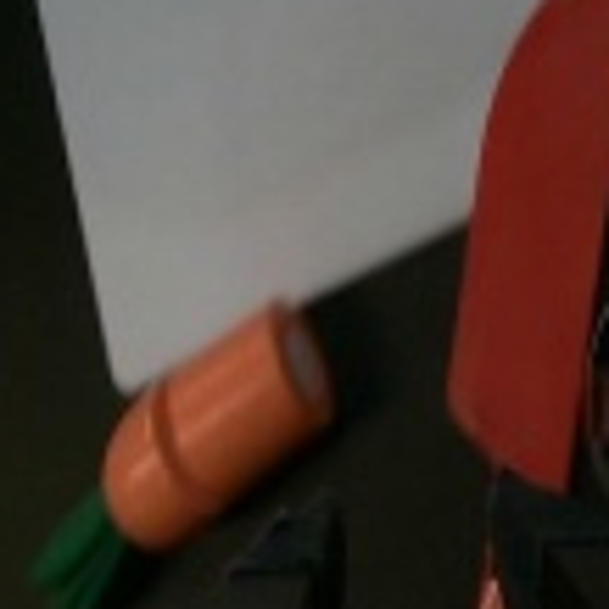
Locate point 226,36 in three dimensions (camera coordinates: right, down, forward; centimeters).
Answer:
(-2.5, -6.5, 29.7)

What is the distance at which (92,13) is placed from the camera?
324 millimetres

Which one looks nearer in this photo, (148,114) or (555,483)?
(555,483)

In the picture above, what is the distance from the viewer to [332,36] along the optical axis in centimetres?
27.9

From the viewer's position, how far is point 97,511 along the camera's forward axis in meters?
0.301

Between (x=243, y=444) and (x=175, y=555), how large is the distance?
0.199 ft

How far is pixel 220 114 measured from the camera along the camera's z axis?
0.978ft

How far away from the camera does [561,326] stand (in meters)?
0.240

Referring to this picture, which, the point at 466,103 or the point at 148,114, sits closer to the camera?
the point at 466,103

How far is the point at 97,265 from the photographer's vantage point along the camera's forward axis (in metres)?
0.323

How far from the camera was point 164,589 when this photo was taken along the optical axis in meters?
0.309

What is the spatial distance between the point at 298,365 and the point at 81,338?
0.342 ft

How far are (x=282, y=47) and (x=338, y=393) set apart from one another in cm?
8.5

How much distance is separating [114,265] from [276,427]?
91 mm

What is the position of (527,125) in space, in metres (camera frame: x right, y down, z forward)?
(0.063, -0.037, 0.245)

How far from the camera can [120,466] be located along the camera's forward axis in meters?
0.285

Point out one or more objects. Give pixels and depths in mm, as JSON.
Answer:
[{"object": "red knife", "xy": [533, 243], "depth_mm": 244}]

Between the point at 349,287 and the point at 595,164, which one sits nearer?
the point at 595,164
